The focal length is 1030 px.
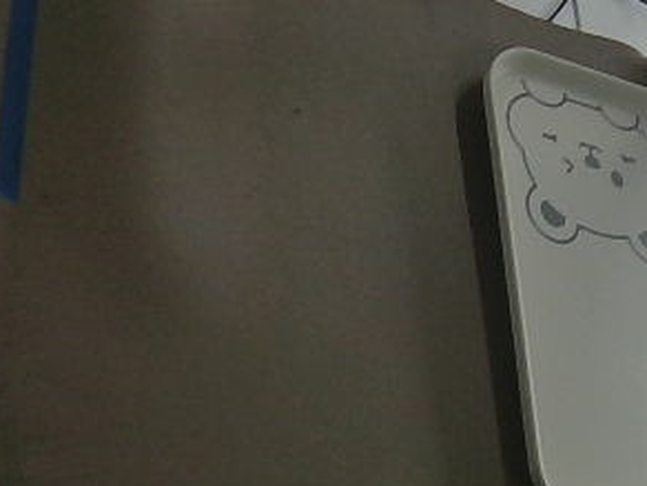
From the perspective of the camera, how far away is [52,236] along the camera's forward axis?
0.397 meters

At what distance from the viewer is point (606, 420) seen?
0.473m

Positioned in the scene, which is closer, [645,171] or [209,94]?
[209,94]

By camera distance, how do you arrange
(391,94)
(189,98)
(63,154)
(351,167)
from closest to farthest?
1. (63,154)
2. (189,98)
3. (351,167)
4. (391,94)

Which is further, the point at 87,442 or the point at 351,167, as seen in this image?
the point at 351,167

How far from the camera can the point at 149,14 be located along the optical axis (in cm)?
46.5

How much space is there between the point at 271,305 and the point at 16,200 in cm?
10.4

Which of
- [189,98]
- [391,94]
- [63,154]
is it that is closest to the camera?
[63,154]

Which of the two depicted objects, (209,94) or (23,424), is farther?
(209,94)

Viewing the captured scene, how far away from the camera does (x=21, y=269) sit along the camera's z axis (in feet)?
1.263

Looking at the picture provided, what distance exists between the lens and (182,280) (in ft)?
1.355

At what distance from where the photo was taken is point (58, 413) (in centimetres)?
36.5

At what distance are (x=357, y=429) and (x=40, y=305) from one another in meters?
0.131

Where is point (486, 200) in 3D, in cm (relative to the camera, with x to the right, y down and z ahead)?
(8.3, -2.2, 52.1)

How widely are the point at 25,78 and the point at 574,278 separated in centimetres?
26.7

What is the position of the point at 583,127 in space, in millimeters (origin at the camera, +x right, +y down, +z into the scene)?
(144, -64, 567)

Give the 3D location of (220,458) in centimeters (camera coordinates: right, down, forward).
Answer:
(-3.8, 8.0, 38.4)

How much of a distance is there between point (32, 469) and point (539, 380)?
22.7 centimetres

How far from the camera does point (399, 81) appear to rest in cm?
53.1

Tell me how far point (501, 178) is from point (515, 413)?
12.4cm

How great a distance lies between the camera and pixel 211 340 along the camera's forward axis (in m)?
0.406

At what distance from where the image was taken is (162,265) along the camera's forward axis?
1.352ft

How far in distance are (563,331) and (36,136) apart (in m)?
0.249
